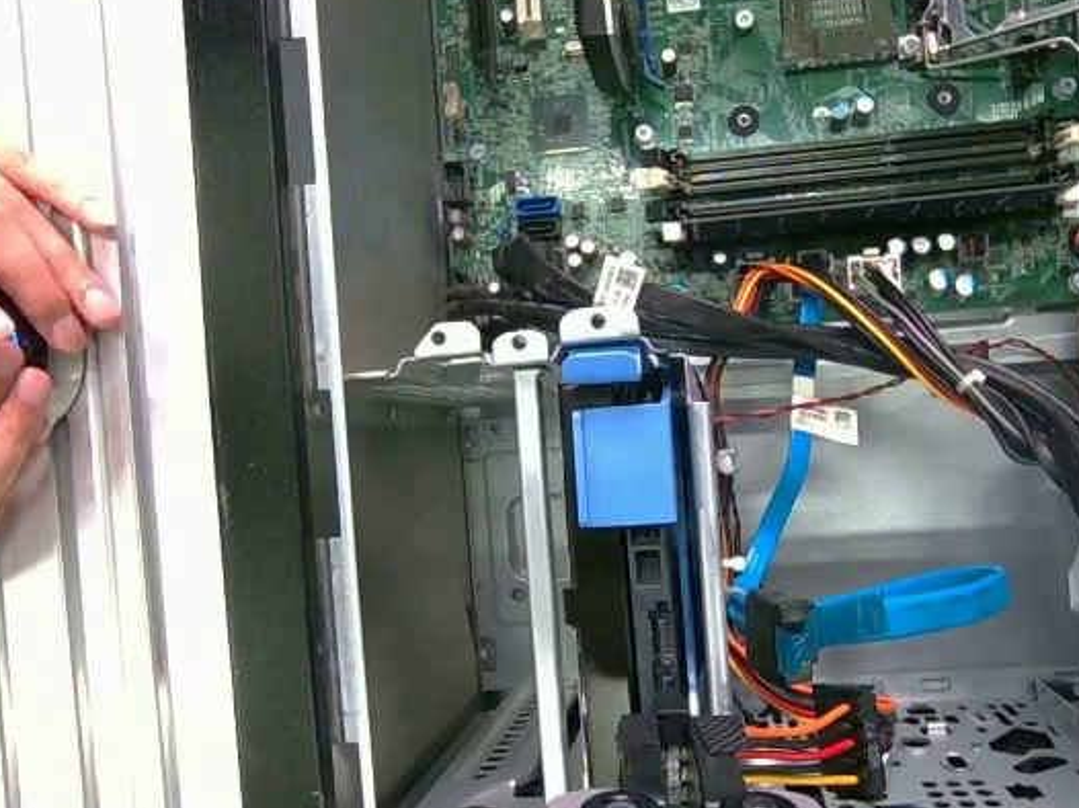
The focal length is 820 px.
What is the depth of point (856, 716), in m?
0.178
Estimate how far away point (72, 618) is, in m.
0.368
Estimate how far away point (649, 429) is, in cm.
17.7
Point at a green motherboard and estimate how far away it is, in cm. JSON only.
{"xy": [762, 46], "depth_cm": 31.3}
